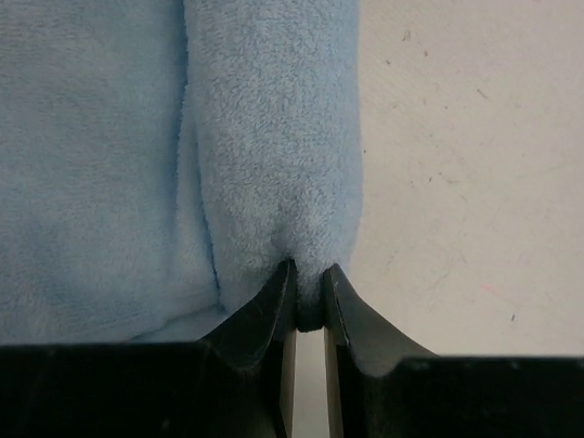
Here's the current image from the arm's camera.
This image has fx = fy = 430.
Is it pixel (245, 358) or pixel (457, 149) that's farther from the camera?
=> pixel (457, 149)
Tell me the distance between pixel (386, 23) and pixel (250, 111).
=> about 114 millimeters
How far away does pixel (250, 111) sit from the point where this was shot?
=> about 145 millimeters
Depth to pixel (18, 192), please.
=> about 148 millimeters
